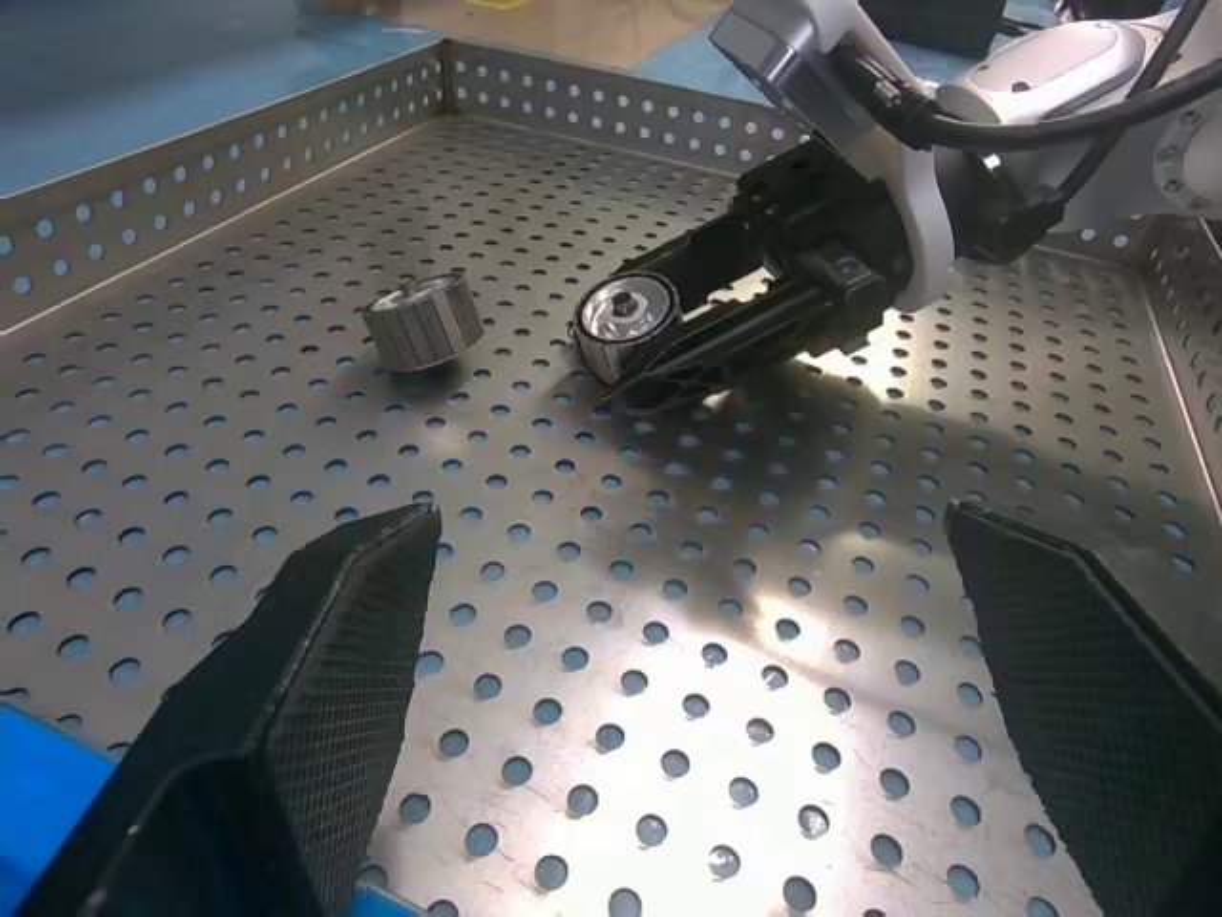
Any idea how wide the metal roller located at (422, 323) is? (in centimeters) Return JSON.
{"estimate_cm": 3.4}
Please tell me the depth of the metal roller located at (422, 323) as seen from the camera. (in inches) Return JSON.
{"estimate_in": 9.2}
